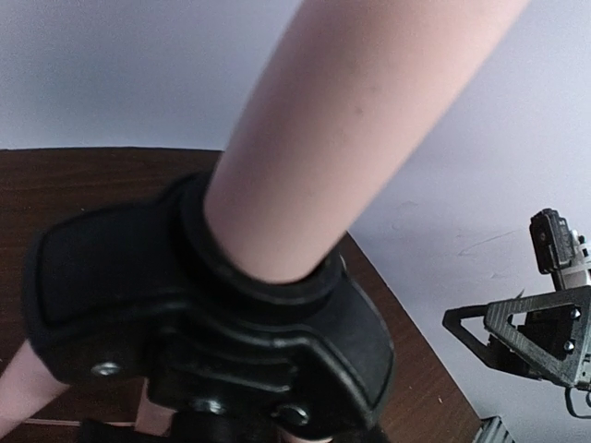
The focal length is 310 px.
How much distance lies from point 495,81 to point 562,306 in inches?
17.40

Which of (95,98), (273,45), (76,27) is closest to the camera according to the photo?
(76,27)

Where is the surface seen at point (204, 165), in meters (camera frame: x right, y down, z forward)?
(-0.180, -0.117, 0.532)

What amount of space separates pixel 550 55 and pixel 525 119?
127mm

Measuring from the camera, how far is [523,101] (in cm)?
39.8

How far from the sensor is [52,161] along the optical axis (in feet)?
1.152

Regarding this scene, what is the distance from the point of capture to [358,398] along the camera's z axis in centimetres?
7.2

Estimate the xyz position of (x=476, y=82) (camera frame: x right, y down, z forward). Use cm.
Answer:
(30.6, -26.4, 45.3)

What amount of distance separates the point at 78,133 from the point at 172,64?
0.611 feet

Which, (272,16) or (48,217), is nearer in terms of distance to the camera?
(48,217)

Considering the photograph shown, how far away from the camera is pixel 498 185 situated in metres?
0.450

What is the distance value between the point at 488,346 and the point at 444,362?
0.327 metres

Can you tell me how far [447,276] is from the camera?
528 millimetres

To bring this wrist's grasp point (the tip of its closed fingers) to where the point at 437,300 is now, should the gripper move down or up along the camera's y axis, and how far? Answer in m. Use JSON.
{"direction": "down", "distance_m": 0.080}

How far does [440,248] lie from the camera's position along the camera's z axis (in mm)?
538

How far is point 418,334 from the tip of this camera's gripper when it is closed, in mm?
482

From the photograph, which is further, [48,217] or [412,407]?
[412,407]

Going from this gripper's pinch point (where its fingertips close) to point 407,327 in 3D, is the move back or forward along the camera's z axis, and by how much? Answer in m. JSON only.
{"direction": "forward", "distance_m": 0.414}

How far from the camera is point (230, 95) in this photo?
0.512 metres

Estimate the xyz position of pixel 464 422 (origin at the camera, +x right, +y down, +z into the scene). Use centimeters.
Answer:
(27.1, 32.3, 40.8)

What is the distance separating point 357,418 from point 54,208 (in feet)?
1.378

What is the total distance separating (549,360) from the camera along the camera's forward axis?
0.141 meters

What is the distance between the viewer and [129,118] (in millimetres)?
429

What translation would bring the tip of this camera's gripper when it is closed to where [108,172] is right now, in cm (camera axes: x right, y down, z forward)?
(-29.7, -14.1, 30.8)

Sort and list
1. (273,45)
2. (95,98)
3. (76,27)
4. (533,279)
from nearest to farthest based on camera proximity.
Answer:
(76,27)
(95,98)
(533,279)
(273,45)

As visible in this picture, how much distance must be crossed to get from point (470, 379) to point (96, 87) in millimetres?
810

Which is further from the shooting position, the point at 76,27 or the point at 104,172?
the point at 104,172
